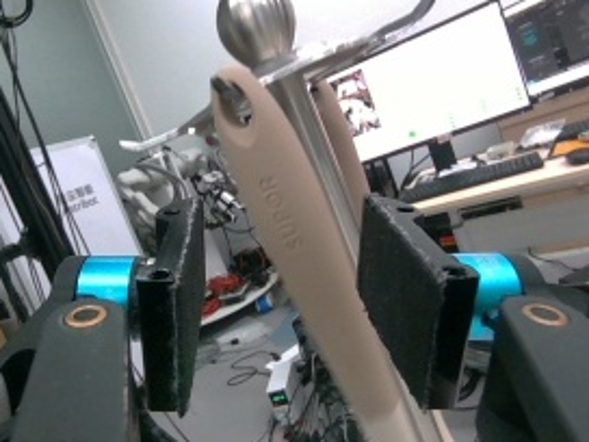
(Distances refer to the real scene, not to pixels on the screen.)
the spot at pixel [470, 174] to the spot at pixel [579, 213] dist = 0.43 meters.
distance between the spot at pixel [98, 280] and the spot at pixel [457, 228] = 1.91 meters.
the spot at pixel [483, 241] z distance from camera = 1.86 meters.
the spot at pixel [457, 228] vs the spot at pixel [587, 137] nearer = The spot at pixel [587, 137].
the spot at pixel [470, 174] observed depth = 1.59 meters.
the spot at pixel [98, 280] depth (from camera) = 0.08 meters.
